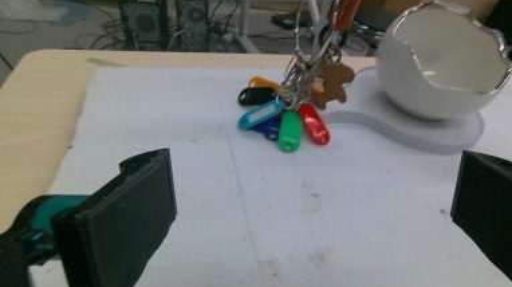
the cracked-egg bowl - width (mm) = 129
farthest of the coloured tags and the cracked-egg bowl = cracked-egg bowl
